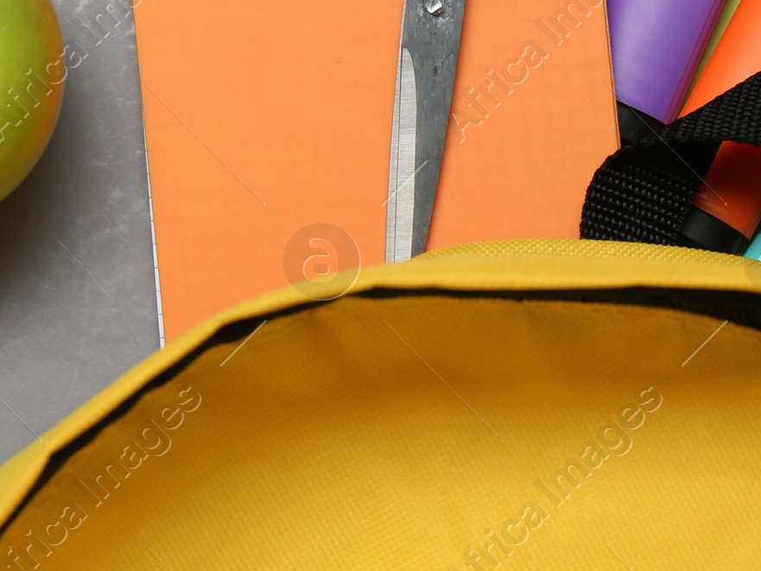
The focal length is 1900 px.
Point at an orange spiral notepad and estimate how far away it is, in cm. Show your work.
Pixel: (328, 47)
Endpoints: (138, 18), (611, 97)
Apparent size = √((611 − 138)² + (97 − 18)²) = 480 px
Actual size ≈ 10.2 cm
Depth = focal length × actual size ÷ apparent size = 1900 × 10.2 ÷ 480 = 40.4 cm
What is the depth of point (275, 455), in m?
0.332
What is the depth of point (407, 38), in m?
0.399
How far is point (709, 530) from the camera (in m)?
0.341
